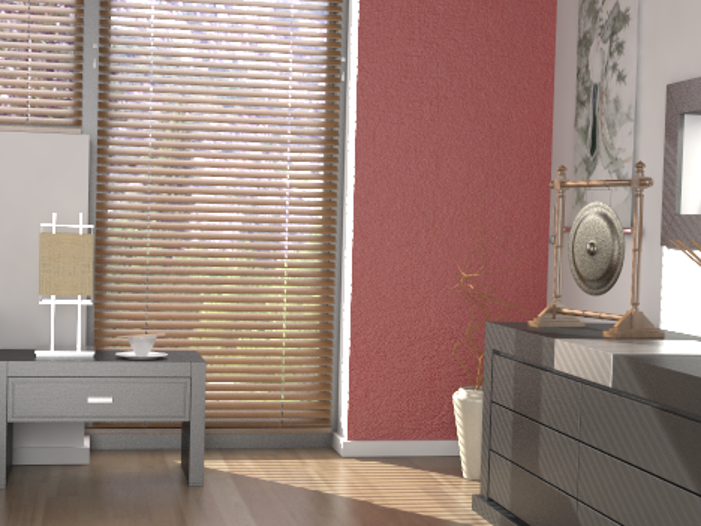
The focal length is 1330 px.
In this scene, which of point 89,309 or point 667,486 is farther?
point 89,309

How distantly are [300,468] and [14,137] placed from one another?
5.19 ft

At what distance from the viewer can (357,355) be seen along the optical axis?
516 cm

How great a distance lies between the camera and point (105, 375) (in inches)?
175

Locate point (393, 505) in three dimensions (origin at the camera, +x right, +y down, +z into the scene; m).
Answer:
(0.14, 0.78, 4.27)

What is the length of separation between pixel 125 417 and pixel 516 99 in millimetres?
1991

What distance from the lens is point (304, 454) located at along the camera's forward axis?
517 centimetres

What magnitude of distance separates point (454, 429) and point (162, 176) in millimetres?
1523

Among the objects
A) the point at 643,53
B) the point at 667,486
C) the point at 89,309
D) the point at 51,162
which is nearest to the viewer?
the point at 667,486

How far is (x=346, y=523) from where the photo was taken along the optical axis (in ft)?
13.1

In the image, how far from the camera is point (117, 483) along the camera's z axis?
4522mm

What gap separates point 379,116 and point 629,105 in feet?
3.49

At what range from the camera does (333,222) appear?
17.4ft

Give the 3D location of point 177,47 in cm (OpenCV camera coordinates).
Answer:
(-67, -83, 515)

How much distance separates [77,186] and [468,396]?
160 centimetres

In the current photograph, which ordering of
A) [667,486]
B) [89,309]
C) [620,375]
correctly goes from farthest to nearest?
[89,309] → [620,375] → [667,486]

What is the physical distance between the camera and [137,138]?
520cm

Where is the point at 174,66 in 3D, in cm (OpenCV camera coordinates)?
(-69, -77, 522)

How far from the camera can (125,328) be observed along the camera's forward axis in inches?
206

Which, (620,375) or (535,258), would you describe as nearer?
(620,375)

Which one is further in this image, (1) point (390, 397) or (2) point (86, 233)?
(1) point (390, 397)

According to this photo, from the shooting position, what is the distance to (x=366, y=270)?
5.15 m

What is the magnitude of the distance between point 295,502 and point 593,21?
2036 mm
